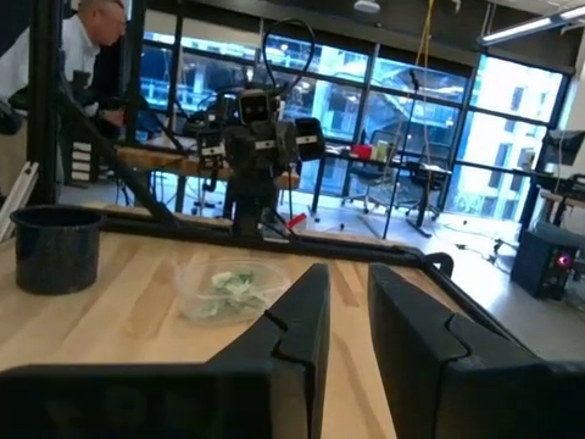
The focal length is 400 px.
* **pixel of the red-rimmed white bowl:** can't see any red-rimmed white bowl
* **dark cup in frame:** yes
